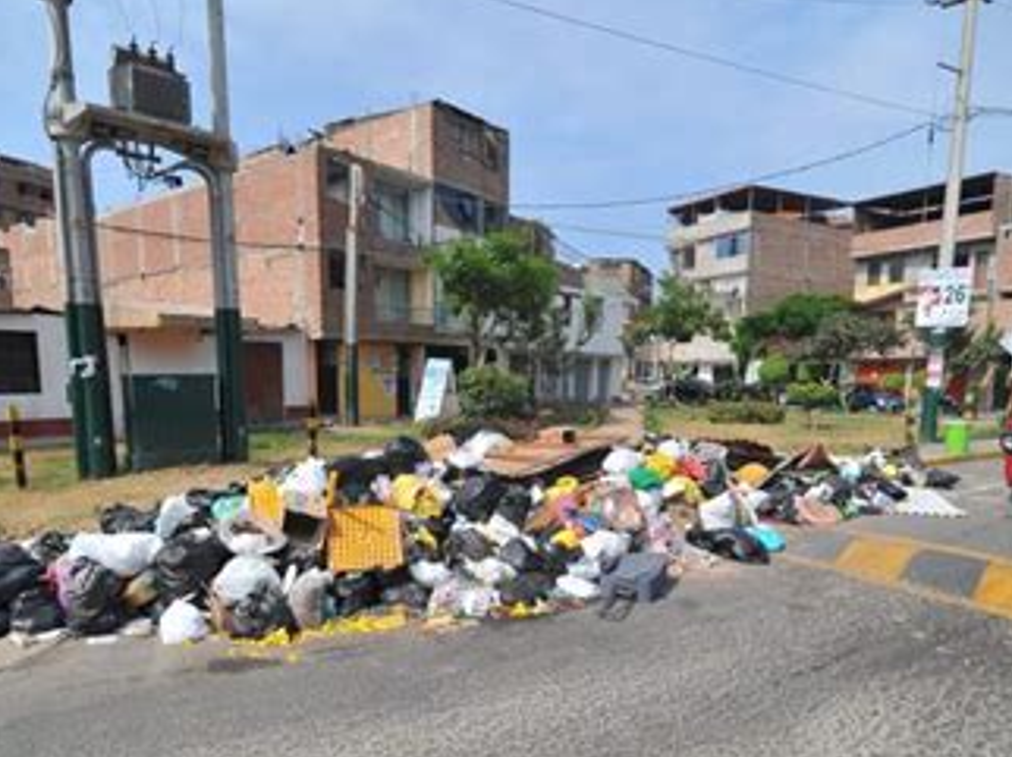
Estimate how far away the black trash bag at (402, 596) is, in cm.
567.2
